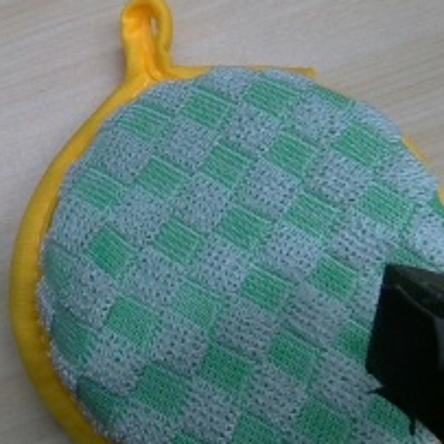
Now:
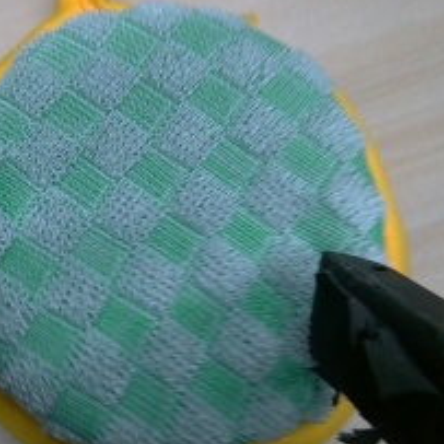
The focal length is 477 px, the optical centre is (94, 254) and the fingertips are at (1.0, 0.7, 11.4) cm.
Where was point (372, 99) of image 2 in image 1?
[391, 104]
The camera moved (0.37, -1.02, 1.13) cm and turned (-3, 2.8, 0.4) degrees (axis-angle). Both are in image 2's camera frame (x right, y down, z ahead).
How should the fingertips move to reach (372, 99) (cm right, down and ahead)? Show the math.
Same point in image 1: (391, 104)
Lens distortion: small
Without the rotation = (391, 104) rotated by (3, -2.8, -0.4) degrees = (363, 79)
Shift in y = 79 - 99 = -20 px
Pixels from centre = 79 - 254 = -175 px
Depth = (focal length * move down - pixels from centre * move ahead) / shift = (477 * (-1.02) - (-175) * 1.13) / (-20) = (-486.54 - (-197.75)) / (-20) = -288.79 / (-20) = 14.4 cm
Right of the camera = (x - centre x) * depth / focal length = (372 - 94) * 14.4 / 477 = 8.4 cm
Down from the camera = (y - centre y) * depth / focal length = (99 - 254) * 14.4 / 477 = -4.7 cm
Offset = (right, down, depth) - fingertips = (8.4, -4.7, 14.4) - (1.0, 0.7, 11.4) = (7.4, -5.4, 3.0) cm
Between the fingers? no
